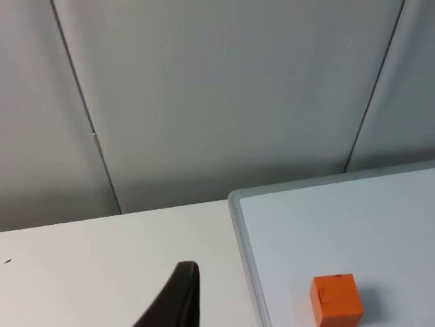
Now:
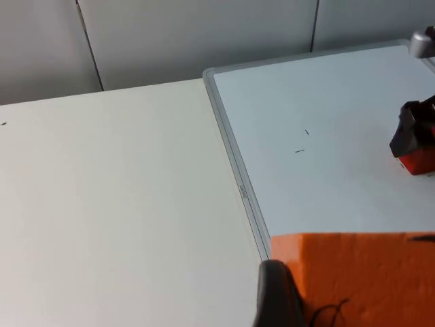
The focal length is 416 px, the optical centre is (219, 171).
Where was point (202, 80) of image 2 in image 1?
[228, 203]
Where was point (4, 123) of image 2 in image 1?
[7, 261]
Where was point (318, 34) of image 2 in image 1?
[357, 150]
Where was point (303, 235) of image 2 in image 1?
out of view
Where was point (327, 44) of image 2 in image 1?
[365, 160]
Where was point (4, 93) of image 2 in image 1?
[8, 207]
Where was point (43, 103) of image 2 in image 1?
[52, 231]
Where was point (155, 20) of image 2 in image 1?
[179, 144]
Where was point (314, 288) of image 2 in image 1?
out of view
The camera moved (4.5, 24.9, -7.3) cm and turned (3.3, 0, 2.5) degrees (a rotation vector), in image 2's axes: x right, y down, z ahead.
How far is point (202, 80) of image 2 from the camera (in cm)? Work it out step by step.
Match in image 1: (228, 203)
Lens distortion: small
With the camera's turn undone = (228, 203) rotated by (-3.3, 0, -2.5) degrees = (230, 227)
Parallax in y = 227 - 80 = 147 px
Pixels from centre = 227 - 171 = 56 px
Depth = (focal length × move down - pixels from centre × move ahead) / parallax = (416 × 24.9 - 56 × (-7.3)) / 147 = (10358.4 - (-408.8)) / 147 = 10767.2 / 147 = 73.2 cm
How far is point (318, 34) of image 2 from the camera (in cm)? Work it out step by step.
Match in image 1: (357, 150)
Lens distortion: small
With the camera's turn undone = (357, 150) rotated by (-3.3, 0, -2.5) degrees = (356, 168)
Parallax in y = 168 - 34 = 134 px
Pixels from centre = 168 - 171 = -3 px
Depth = (focal length × move down - pixels from centre × move ahead) / parallax = (416 × 24.9 - (-3) × (-7.3)) / 134 = (10358.4 - 21.9) / 134 = 10336.5 / 134 = 77.1 cm
